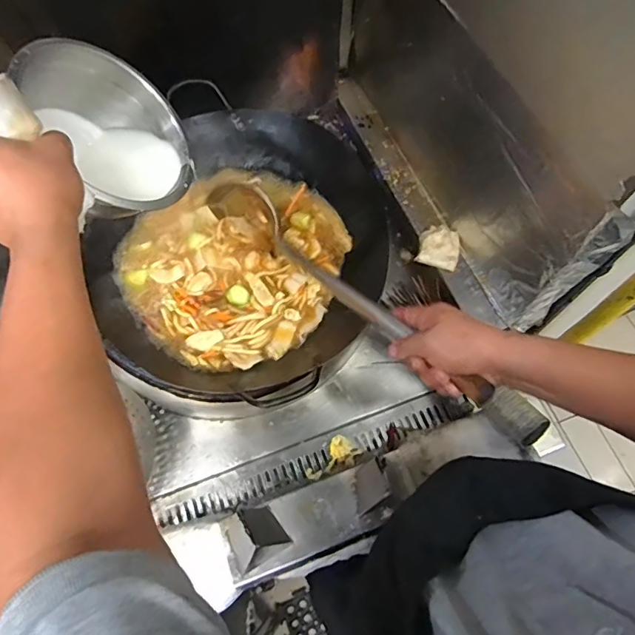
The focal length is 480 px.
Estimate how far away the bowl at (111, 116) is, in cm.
48.1
